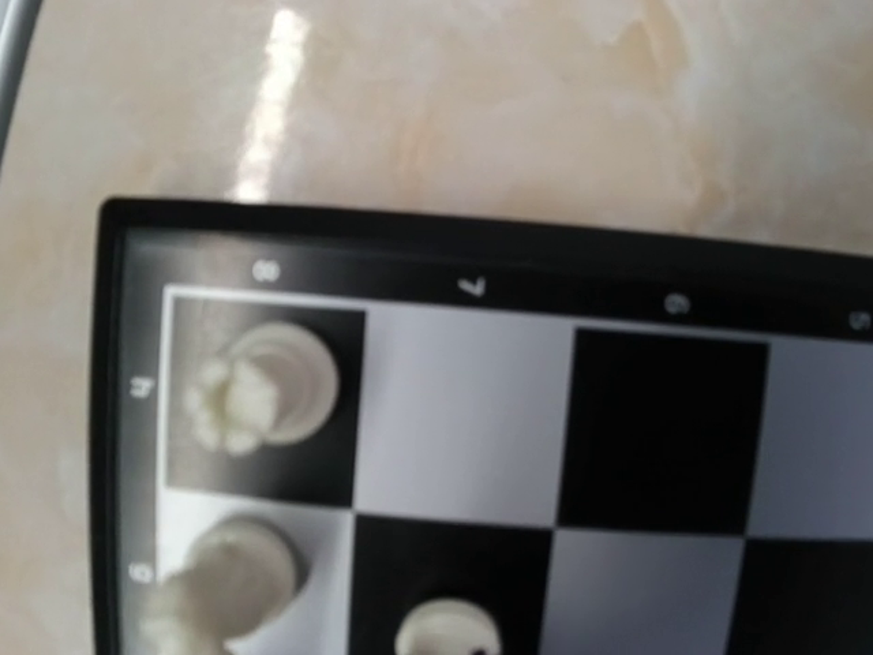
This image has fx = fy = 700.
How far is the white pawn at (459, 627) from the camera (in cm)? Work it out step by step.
Real size: about 1.5 cm
Edge pixels: (401, 627), (497, 627)
Size in the image = 497 - 401 = 96 px
Depth = focal length * real size / size in the image = 700 * 1.5 / 96 = 10.9 cm
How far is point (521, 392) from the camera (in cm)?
10.5
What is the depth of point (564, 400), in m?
0.104
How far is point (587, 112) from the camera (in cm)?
11.7
